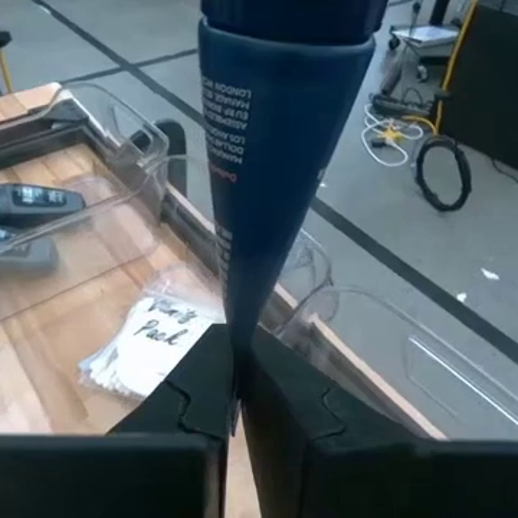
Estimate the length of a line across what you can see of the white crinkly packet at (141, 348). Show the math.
True size: about 9.1 cm
Edge pixels: (103, 388), (188, 301)
Apparent size = sqrt((188 - 103)^2 + (388 - 301)^2) = 122 px
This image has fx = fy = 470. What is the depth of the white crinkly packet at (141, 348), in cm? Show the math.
Depth = focal length * true size / apparent size = 470 * 9.1 / 122 = 35.1 cm
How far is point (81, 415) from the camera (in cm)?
32.8
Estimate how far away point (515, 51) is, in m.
1.806
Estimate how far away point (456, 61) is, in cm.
194.8
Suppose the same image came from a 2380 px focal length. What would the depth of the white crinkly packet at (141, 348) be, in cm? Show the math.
Depth = focal length * true size / apparent size = 2380 * 9.1 / 122 = 177.5 cm
